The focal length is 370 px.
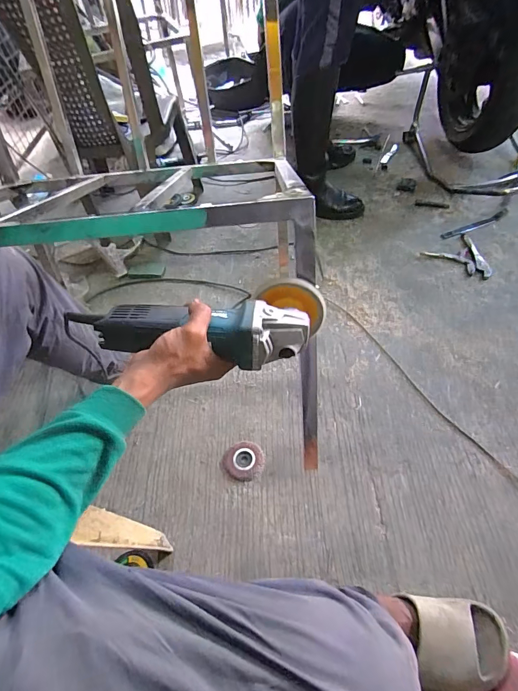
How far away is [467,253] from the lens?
49.62 inches

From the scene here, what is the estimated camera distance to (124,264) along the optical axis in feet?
4.337

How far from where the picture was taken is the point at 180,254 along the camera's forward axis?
135.6cm

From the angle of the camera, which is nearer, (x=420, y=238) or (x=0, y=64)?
(x=420, y=238)

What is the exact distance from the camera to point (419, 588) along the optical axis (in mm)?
686

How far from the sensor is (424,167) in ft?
5.427

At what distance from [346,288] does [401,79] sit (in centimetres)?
171.5

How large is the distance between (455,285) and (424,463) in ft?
2.074

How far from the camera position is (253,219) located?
0.444 meters

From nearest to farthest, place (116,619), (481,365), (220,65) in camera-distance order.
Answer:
1. (116,619)
2. (481,365)
3. (220,65)

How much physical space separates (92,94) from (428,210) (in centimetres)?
122.0

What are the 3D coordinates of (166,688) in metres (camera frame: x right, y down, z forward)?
(-0.054, 0.201, 0.216)

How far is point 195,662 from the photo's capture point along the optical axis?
8.81 inches

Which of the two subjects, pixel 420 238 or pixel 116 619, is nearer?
pixel 116 619

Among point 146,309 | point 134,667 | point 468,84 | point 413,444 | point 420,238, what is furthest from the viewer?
point 468,84

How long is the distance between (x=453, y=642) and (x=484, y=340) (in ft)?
2.423

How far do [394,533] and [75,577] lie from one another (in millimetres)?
663

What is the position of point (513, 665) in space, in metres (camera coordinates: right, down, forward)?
(0.415, 0.522, 0.602)

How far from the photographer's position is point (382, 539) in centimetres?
75.3

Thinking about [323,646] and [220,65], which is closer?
[323,646]

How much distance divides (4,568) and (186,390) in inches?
29.67

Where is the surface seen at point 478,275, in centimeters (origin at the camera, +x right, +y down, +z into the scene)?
(71.7, -22.7, 120.2)

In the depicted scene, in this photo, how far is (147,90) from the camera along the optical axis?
1.127 m
